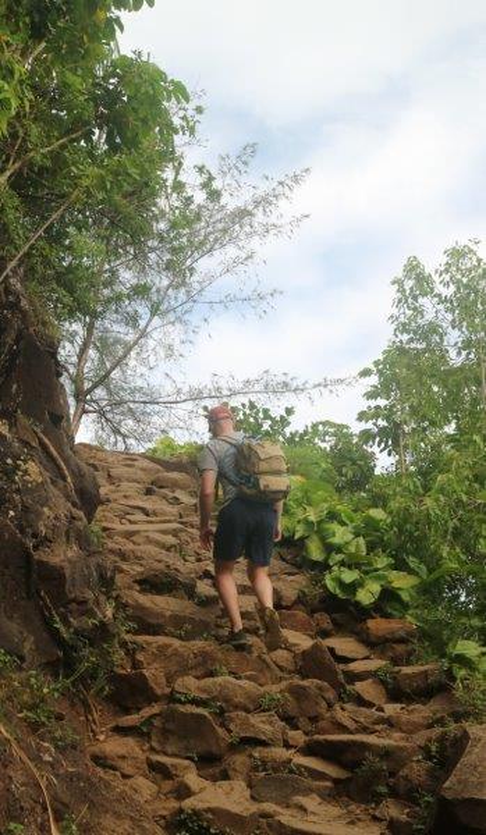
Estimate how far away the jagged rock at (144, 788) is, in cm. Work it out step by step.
Endpoints: (129, 778), (155, 800)
Physical span ~ 19.8 cm
Span in the image = sqrt((155 - 129)**2 + (800 - 778)**2) = 34 px
Focal length ~ 910 px
Depth = focal length * physical span / span in the image = 910 * 19.8 / 34 = 529.9 cm
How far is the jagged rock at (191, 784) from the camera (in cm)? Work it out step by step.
Endpoints: (175, 795), (203, 778)
Physical span ~ 19.2 cm
Span in the image = sqrt((203 - 175)**2 + (795 - 778)**2) = 33 px
Depth = focal length * physical span / span in the image = 910 * 19.2 / 33 = 529.5 cm
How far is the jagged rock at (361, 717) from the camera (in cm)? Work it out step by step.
Endpoints: (341, 710), (387, 721)
Physical span ~ 34.1 cm
Span in the image = sqrt((387 - 341)**2 + (721 - 710)**2) = 47 px
Depth = focal length * physical span / span in the image = 910 * 34.1 / 47 = 660.2 cm
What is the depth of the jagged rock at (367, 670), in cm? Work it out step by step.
Endpoints: (343, 674), (388, 663)
Physical span ~ 38.5 cm
Span in the image = sqrt((388 - 343)**2 + (674 - 663)**2) = 46 px
Depth = focal length * physical span / span in the image = 910 * 38.5 / 46 = 761.6 cm
